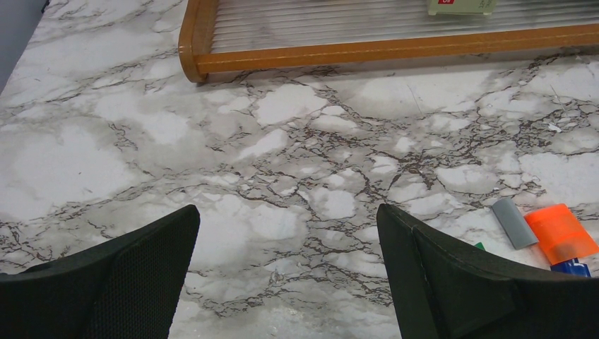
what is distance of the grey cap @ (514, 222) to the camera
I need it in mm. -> The camera is 183mm from the grey cap @ (514, 222).
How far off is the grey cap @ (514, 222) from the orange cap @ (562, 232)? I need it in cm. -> Just about 2.4cm.
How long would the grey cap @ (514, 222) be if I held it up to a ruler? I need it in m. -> That's around 0.031m.
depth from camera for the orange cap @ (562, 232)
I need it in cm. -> Roughly 17.4cm.
